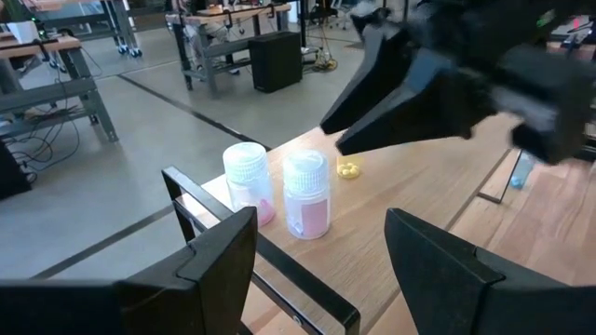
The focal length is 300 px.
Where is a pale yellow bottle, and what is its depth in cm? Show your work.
Pixel: (350, 162)
Edges: (336, 166), (361, 166)
Span in the image = 361 - 336 = 25 px
True span: about 2.6 cm
Depth = focal length * true span / span in the image = 300 * 2.6 / 25 = 31.2 cm
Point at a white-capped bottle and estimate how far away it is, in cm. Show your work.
Pixel: (245, 154)
Edges: (229, 188), (270, 180)
Span in the image = sqrt((270 - 229)^2 + (188 - 180)^2) = 42 px
True span: about 3.2 cm
Depth = focal length * true span / span in the image = 300 * 3.2 / 42 = 22.9 cm
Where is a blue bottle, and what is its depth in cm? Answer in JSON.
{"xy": [524, 167], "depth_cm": 48.1}
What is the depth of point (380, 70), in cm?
22.7
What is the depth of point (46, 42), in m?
2.082
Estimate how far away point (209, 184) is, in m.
0.291
